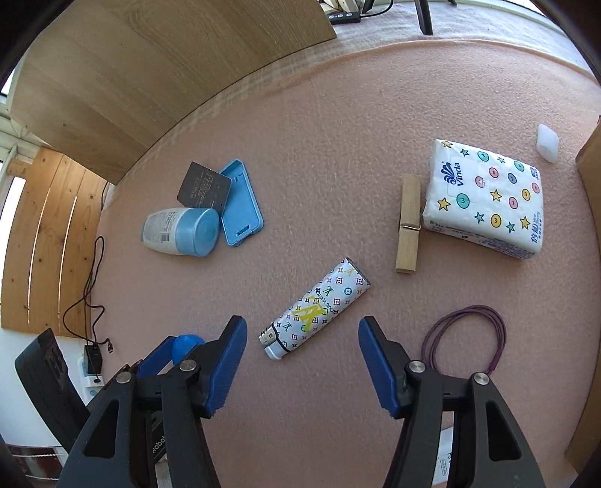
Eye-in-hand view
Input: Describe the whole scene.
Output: A robot gripper with two black and blue fingers is above a pinkish-tan cloth surface with small everyday items spread across it. They include a patterned lighter, a clothespin, a pack of tissues, a small bottle with a blue cap, a blue case with a dark card, and a loop of purple cord. Wooden panels and some black cables can be seen around the edges.
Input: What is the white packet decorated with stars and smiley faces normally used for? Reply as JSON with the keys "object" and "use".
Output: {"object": "pack of tissues", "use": "wiping the nose, face or hands"}
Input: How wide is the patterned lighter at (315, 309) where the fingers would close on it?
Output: Maybe 0.8 inches.
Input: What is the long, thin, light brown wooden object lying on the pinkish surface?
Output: A wooden clothespin
